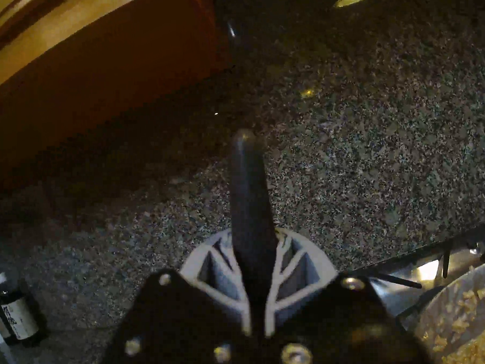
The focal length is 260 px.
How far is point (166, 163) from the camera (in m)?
0.532
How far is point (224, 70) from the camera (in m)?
0.510
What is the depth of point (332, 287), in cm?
7.4
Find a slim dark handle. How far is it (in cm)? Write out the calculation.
Position in the image: (253, 234)
Opposite edges: (232, 235), (274, 228)
Size in pixels = √((274 − 232)² + (235 − 228)²) = 43 px
Physical size ≈ 1.7 cm
Depth = focal length × physical size ÷ size in pixels = 260 × 1.7 ÷ 43 = 10.3 cm
